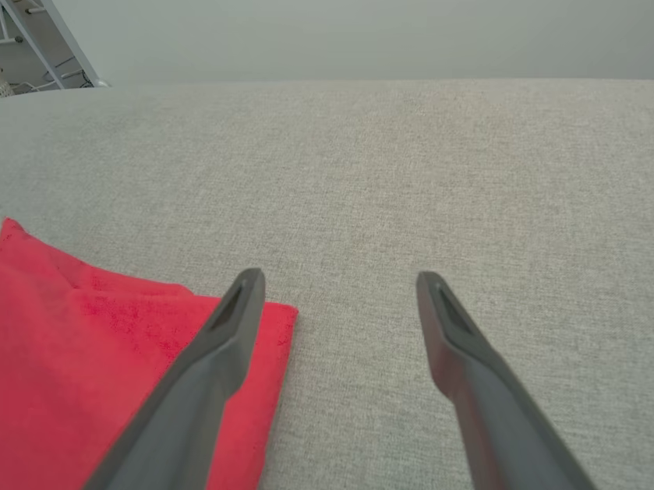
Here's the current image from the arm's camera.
So how far away from us is point (26,312) in this picture (centimeters)? -> 19.2
Compute the depth of point (29,297) in camera coordinates. Measure in centimeters. -> 19.7
Estimate the real-world distance between point (29,297) and point (189,401). Measure in centimeters. -> 18.8
How far does point (303,199) lie from the point of view of this shot (centimeters)? -> 27.2
quick check: point (59,304) or point (482,36) closer to cam? -> point (59,304)
Quick check: how far is point (26,312) from point (303,199) (centimeters)? -> 17.3
Checking: how far is point (465,349) from my camera right now (centimeters)? -> 8.0
Guess how far point (189,401) is from the lens. Measure in centimeters. -> 6.5
